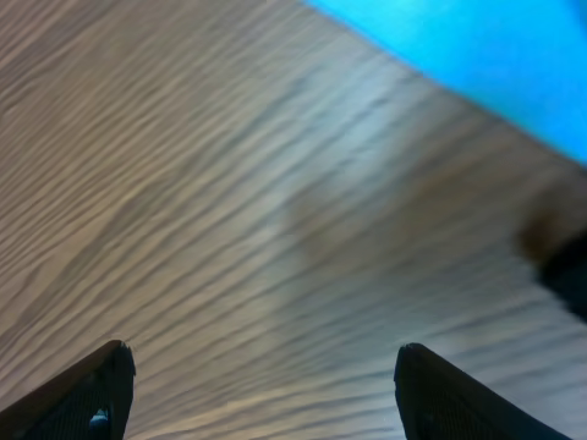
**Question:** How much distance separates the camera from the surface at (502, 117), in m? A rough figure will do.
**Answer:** 0.15

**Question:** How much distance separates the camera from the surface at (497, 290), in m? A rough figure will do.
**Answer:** 0.16

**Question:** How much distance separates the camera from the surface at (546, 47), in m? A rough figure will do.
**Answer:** 0.14

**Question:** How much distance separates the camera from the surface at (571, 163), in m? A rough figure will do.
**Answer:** 0.15

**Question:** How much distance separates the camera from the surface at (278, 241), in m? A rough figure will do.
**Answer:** 0.18

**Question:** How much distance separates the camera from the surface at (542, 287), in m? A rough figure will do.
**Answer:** 0.16

